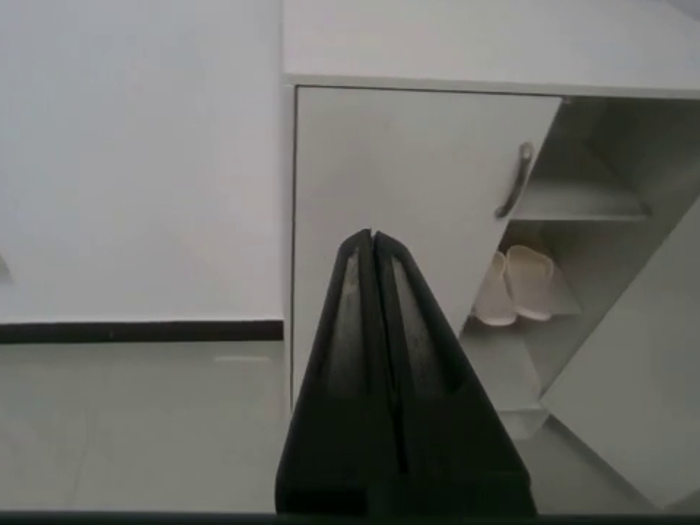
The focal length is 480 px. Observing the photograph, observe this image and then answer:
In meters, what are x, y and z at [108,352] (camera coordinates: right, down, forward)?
(-0.595, 0.221, 1.147)

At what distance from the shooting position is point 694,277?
0.675 metres

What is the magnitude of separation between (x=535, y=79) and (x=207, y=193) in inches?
24.01

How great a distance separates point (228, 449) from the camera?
1.026 metres

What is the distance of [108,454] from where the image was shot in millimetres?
988

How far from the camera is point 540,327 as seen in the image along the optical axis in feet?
3.421

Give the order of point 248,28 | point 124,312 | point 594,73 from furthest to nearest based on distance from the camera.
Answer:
point 124,312, point 248,28, point 594,73

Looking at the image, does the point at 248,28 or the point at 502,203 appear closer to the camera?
the point at 502,203

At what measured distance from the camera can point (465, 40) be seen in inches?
20.53

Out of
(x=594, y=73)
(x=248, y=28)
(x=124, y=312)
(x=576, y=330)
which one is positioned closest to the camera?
(x=594, y=73)

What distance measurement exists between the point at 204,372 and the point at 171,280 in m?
0.252

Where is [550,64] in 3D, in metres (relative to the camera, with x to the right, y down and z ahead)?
(0.207, -0.204, 0.501)

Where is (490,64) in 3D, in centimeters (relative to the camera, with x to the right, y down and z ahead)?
(14.0, -19.9, 48.5)

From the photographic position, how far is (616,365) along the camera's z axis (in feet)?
2.719

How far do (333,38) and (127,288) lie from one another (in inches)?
30.77

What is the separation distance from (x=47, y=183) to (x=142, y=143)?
0.658 feet

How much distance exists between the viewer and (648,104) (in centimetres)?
74.6

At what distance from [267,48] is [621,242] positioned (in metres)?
0.644

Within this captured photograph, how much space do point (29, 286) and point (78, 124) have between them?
0.452m

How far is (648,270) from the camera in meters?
0.721

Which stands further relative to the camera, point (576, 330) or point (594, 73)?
point (576, 330)

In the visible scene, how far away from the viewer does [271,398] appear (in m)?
1.119

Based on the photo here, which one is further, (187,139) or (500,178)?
(187,139)
